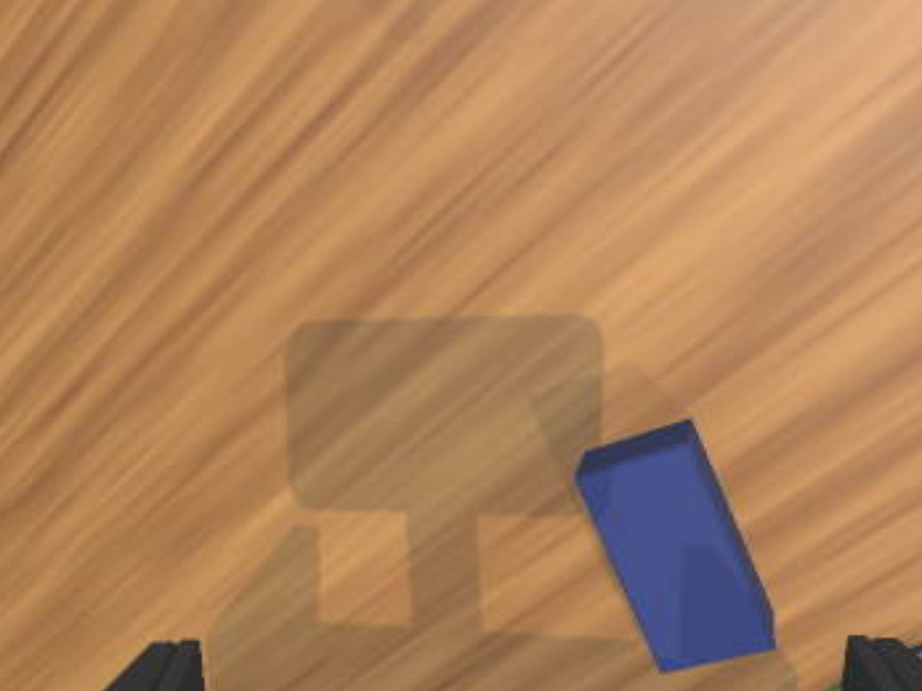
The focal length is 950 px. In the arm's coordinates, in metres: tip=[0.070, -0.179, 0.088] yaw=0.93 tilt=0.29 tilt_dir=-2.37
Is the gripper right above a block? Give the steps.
Block: at (676, 548)
Where the gripper would land: (628, 398)
Gap right in the picture ≈ 0.013 m
Gap up in the picture ≈ -0.025 m
Picture right, in the arm's axes = (cos(yaw), sin(yaw)) = (cos(0.93), sin(0.93)) = (0.598, 0.802)
Picture up, in the arm's axes = (-sin(yaw), cos(yaw)) = (-0.802, 0.598)
Move = gap right × picture right + gap up × picture up = 0.013 × (0.598, 0.802) + (-0.025) × (-0.802, 0.598) = (0.028, -0.005) m
Target = tip + move = (0.070, -0.179) + (0.028, -0.005) = (0.098, -0.184) m
Distance to move = √(0.028² + (-0.005)²) = 0.028 m
Lined up (within 0.02 m)? 0.028 ≥ 0.02, so no
